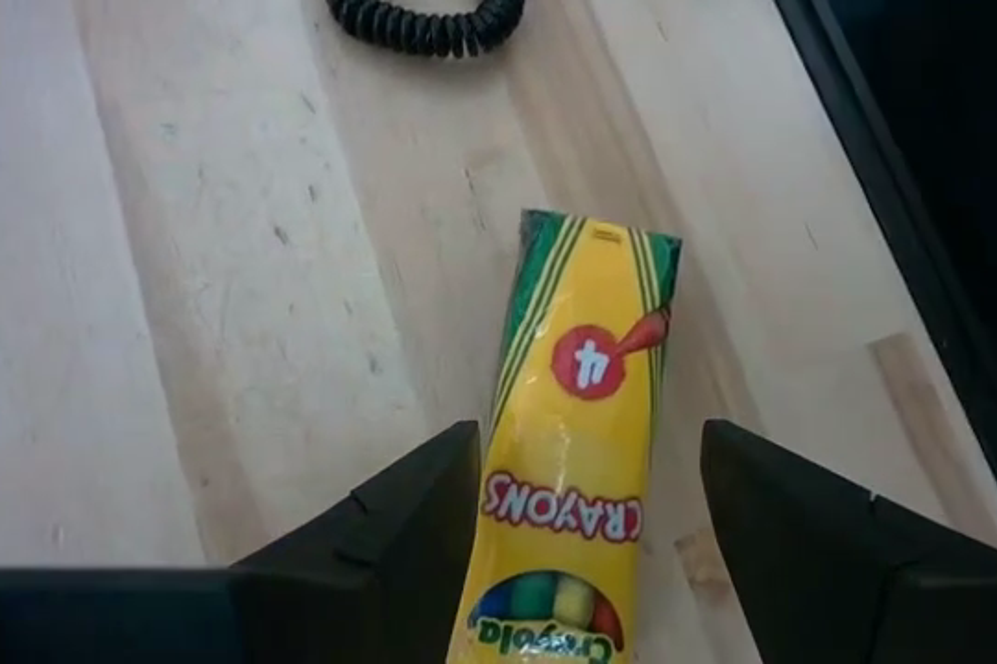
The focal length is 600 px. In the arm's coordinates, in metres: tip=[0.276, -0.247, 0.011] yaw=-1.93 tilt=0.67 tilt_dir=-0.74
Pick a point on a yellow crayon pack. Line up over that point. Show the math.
Yellow crayon pack: at (575, 443)
Where the gripper would land: (590, 443)
Error right in the image ≈ -0.003 m
Error up in the image ≈ 0.000 m
Image right, in the arm's axes = (cos(yaw), sin(yaw)) = (cos(-1.93), sin(-1.93)) = (-0.352, -0.936)
Image up, in the arm's axes = (-sin(yaw), cos(yaw)) = (0.936, -0.352)
Move = error right × image right + error up × image up = -0.003 × (-0.352, -0.936) + 0.000 × (0.936, -0.352) = (0.001, 0.003) m
Target = tip + move = (0.276, -0.247) + (0.001, 0.003) = (0.277, -0.244) m
Length of the move = √(0.001² + 0.003²) = 0.003 m
Lined up before the move (within 0.02 m)? 0.003 < 0.02, so yes
